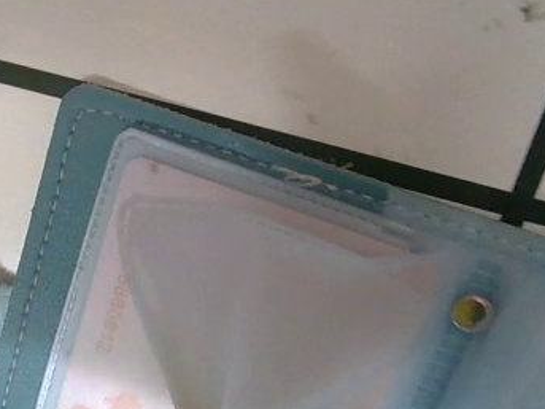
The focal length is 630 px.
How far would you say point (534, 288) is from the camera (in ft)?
0.334

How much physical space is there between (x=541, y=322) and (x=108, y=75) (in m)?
0.082

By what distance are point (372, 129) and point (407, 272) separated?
0.024m

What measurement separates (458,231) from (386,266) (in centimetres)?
1.2

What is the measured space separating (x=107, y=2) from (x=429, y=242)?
0.066m

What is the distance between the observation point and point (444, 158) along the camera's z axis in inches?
4.26

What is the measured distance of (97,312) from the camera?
110 millimetres

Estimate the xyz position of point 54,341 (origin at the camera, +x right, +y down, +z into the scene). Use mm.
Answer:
(-41, 25, 112)

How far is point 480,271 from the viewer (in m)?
0.102

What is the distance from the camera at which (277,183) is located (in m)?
0.102

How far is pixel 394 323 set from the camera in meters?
0.104

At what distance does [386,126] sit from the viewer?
0.108 metres

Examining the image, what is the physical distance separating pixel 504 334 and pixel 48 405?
83 mm

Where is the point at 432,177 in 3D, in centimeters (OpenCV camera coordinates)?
(2.6, -0.4, 10.9)

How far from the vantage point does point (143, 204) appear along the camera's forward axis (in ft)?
0.346

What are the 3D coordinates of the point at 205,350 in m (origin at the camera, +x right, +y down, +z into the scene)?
(-0.012, 0.025, 0.107)

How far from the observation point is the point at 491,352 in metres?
0.104

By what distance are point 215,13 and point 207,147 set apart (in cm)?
2.2
